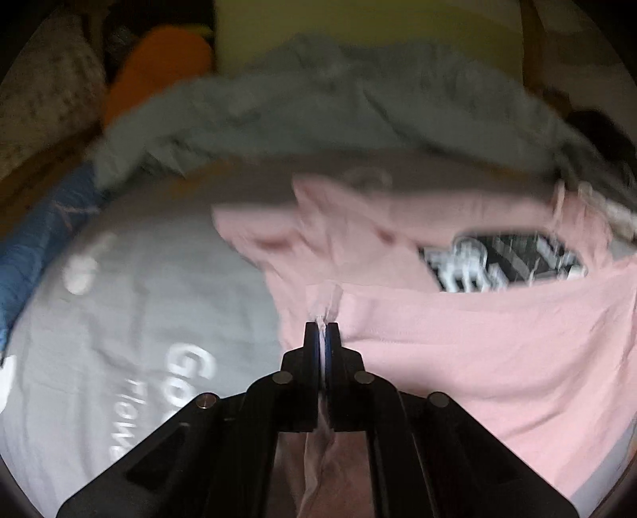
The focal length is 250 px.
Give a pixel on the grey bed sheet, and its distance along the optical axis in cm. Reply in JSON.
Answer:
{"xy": [139, 318], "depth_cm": 16.7}

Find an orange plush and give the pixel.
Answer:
(159,67)

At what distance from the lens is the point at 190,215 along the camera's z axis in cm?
27.9

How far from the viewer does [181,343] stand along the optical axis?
0.152 metres

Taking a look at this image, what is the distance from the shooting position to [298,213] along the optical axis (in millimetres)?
220

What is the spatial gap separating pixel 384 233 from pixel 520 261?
0.484ft

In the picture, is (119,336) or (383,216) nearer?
(119,336)

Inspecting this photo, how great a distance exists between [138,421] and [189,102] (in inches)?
23.49

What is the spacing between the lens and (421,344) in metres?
0.139

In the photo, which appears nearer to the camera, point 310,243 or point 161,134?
point 310,243

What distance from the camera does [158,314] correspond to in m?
0.171

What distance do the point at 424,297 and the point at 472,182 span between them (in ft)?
0.909

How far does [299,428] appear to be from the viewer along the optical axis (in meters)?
0.069

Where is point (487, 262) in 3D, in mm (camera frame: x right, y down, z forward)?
(156, -4, 185)

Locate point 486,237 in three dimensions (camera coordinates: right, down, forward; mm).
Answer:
(177, -30, 209)

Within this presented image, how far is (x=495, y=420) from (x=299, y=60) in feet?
2.926

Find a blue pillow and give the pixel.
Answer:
[36,247]

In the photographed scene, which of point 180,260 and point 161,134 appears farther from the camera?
point 161,134

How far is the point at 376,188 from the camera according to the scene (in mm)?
309

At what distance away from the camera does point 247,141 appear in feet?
1.438

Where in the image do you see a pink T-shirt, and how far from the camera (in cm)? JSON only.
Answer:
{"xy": [457, 351], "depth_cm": 13.2}
